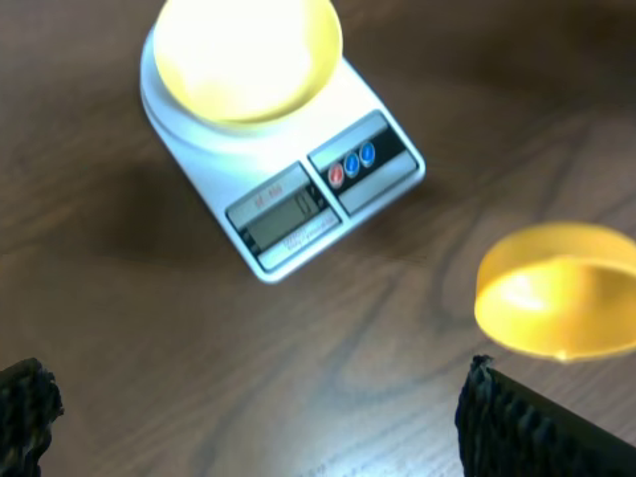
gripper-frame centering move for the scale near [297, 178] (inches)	1.1 right; 1.0 down
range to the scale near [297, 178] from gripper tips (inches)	9.2
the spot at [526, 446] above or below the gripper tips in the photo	below
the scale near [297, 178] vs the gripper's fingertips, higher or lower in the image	higher
